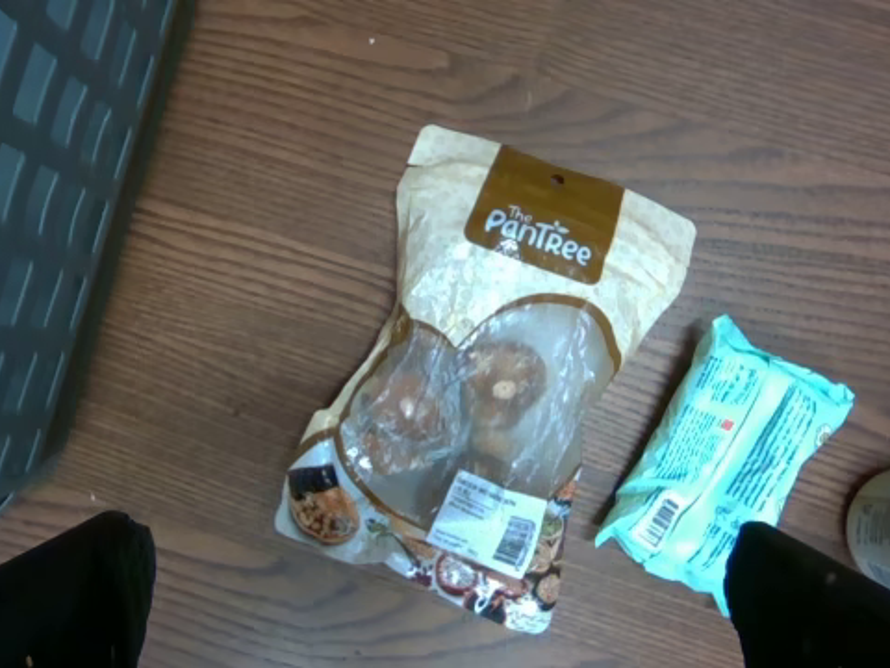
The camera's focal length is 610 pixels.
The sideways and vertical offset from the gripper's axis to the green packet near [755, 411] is 0.15 m right and 0.09 m down.
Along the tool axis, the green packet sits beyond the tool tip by 0.17 m.
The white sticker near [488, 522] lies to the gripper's right.
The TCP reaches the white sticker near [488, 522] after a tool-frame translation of 0.03 m right, 0.13 m down and 0.14 m forward.
